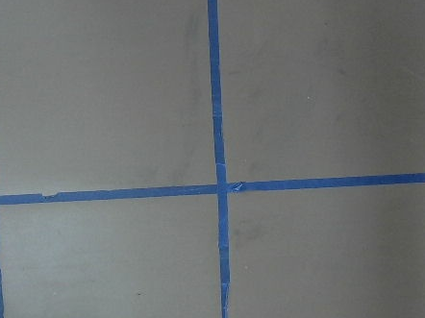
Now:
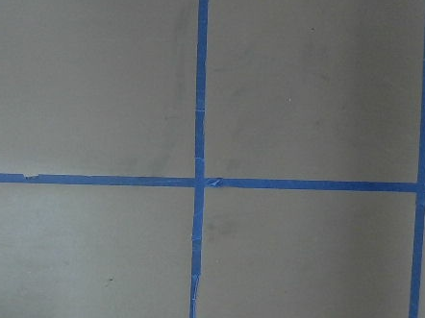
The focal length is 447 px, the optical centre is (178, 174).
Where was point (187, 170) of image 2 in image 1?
[208, 177]
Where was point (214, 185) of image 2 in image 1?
[238, 190]
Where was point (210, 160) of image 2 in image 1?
[231, 165]
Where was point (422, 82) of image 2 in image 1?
out of view
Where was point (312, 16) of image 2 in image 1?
[324, 11]
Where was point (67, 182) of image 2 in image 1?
[87, 198]
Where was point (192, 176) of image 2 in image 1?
[214, 182]
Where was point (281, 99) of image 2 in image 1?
[299, 97]
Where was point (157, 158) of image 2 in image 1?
[176, 167]
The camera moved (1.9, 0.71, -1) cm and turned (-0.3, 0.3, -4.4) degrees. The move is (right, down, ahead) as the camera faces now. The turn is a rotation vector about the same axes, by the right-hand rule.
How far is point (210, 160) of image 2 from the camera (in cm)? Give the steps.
Match in image 1: (231, 165)
Lens distortion: small
Corrected for the turn = (231, 165) rotated by (0.3, -0.3, 4.4) degrees = (229, 167)
Shift in x = 229 - 210 = 19 px
Pixels from centre = 229 - 178 = 51 px
Depth = (focal length · move right - pixels from centre · move ahead) / shift = (447 · 1.9 - 51 · (-1)) / 19 = (849.3 - (-51)) / 19 = 900.3 / 19 = 47.4 cm
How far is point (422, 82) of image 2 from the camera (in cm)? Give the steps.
Match in image 1: out of view, so can't triangulate
Depth by eye ≈ 46.5 cm
